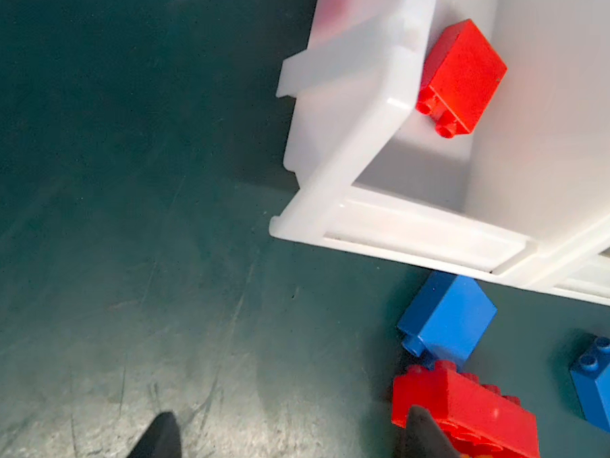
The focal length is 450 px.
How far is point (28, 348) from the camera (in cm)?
14.9
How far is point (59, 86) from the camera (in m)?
0.151
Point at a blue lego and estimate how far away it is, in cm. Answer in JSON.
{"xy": [444, 322], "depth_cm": 20.4}
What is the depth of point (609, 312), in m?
0.282
